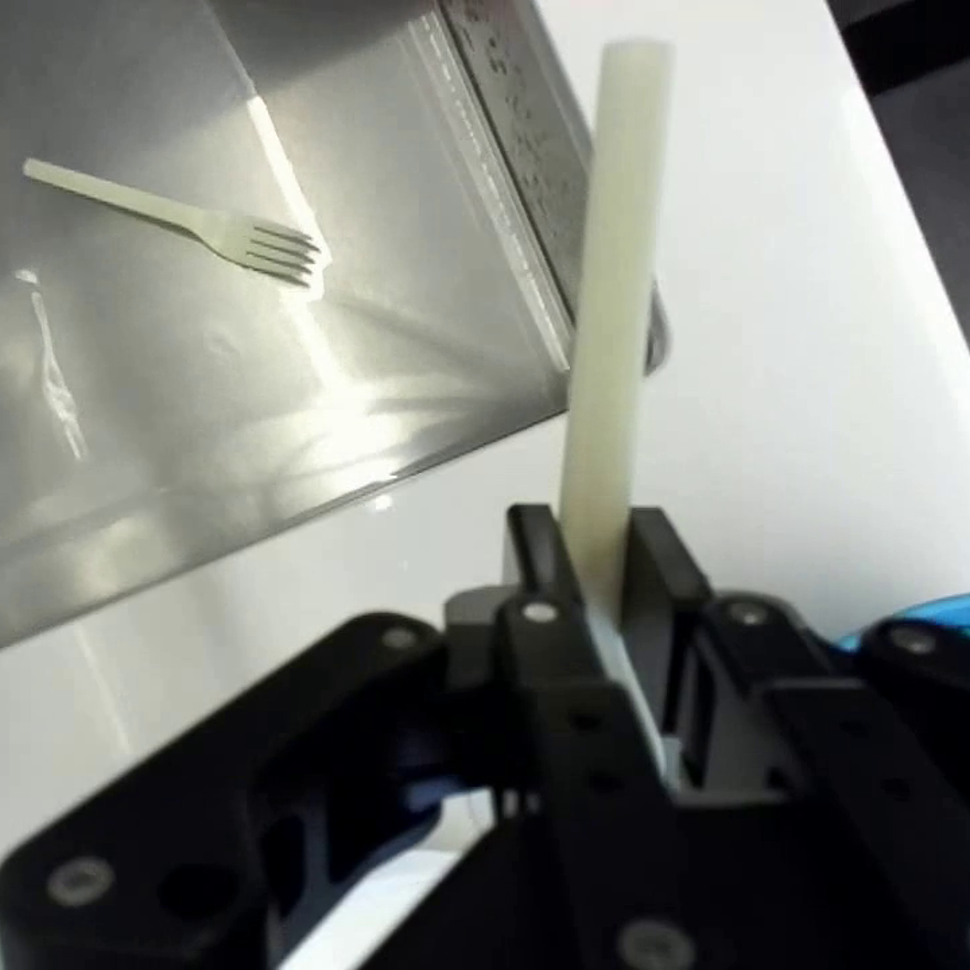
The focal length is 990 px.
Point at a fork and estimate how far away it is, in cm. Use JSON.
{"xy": [268, 247], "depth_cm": 48.5}
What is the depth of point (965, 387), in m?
0.318
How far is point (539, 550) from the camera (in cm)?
15.0
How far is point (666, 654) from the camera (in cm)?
13.8
